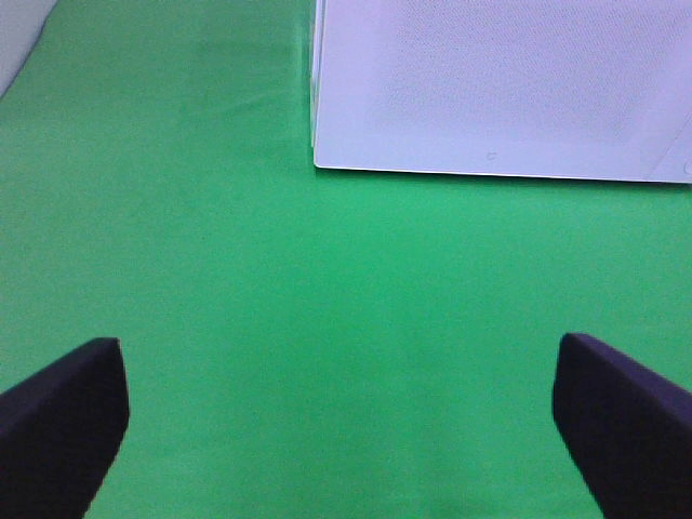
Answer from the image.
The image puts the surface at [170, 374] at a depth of 382 mm.
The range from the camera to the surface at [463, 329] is 426 mm.
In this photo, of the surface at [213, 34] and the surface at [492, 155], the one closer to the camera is the surface at [492, 155].
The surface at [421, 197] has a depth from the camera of 517 mm.
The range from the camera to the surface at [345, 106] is 462 mm.
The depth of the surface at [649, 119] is 487 mm.
